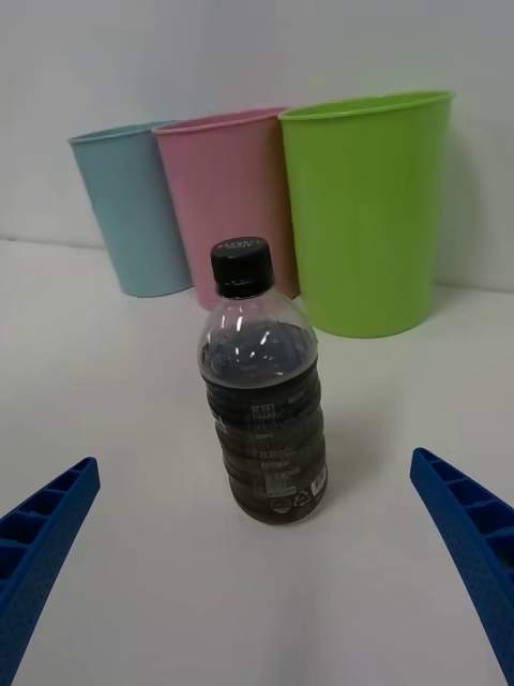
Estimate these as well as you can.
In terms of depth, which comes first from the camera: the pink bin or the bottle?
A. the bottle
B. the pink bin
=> A
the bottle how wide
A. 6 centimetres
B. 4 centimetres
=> A
